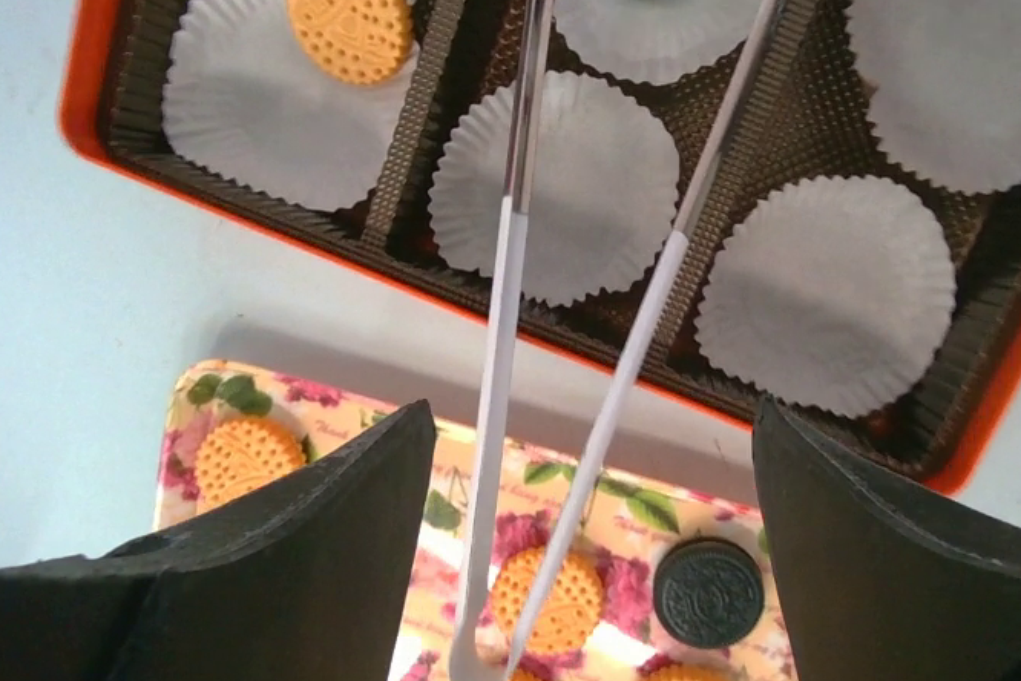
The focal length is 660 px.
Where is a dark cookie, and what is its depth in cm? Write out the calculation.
Position in the image: (709, 583)
Edge pixels: (653, 593), (762, 593)
Size in pixels = 762 − 653 = 109 px
True size ≈ 4.4 cm
Distance = focal length × true size ÷ size in pixels = 660 × 4.4 ÷ 109 = 26.6 cm
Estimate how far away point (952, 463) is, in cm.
21.4
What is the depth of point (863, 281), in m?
0.246
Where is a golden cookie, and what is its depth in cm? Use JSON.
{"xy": [347, 8], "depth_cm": 23.3}
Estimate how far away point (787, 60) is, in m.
0.205
